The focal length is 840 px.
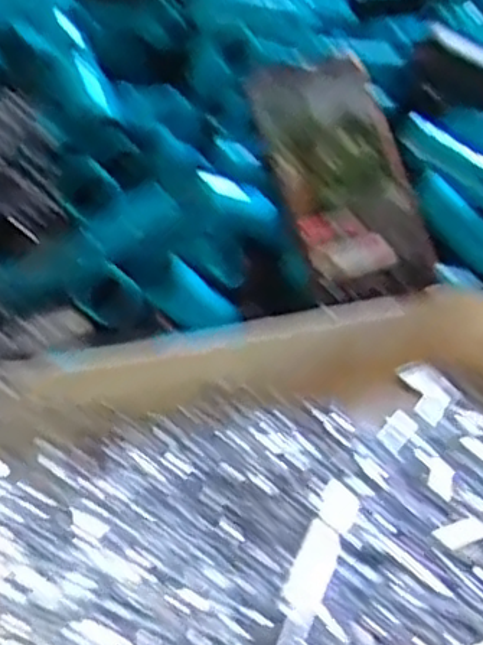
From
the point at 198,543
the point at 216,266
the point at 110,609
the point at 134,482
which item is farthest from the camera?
the point at 216,266

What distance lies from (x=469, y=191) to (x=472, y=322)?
3.36 inches

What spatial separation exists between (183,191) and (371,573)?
24.4 cm

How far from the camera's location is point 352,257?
19.88 inches

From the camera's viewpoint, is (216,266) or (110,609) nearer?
(110,609)

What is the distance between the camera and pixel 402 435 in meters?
0.49

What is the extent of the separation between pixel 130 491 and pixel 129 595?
0.07 m

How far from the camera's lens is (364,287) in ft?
1.65

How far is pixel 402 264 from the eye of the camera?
511 millimetres

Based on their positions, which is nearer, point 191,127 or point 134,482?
point 134,482

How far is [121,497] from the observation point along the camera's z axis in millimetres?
424

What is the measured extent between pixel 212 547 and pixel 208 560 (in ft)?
0.03

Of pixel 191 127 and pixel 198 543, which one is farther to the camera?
pixel 191 127

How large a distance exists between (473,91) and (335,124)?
0.426ft

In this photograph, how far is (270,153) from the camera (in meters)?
0.52

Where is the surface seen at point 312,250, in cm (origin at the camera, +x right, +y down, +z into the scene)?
(4.2, -4.3, 50.4)

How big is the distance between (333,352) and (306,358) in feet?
0.06

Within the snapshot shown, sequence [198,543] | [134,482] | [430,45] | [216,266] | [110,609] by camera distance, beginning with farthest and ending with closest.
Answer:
[430,45]
[216,266]
[134,482]
[198,543]
[110,609]

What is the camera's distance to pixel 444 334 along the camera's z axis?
0.51 meters

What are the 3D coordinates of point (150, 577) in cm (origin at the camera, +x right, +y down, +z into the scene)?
(-4.0, 11.3, 37.1)

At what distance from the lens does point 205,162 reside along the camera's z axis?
1.671 feet

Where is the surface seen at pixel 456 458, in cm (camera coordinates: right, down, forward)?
(12.0, 7.6, 47.1)

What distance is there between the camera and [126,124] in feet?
1.78
